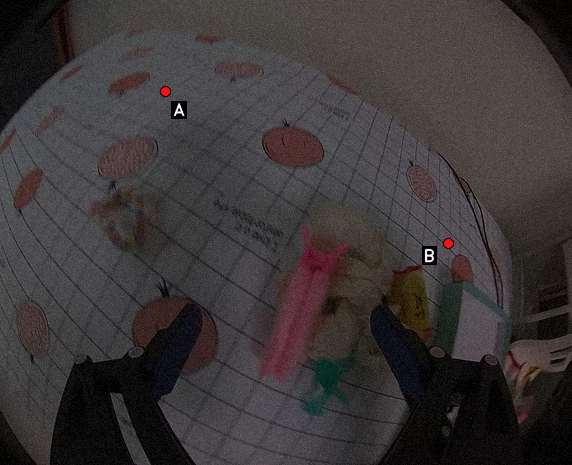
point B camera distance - 0.25 m
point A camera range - 0.21 m
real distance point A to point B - 0.44 m
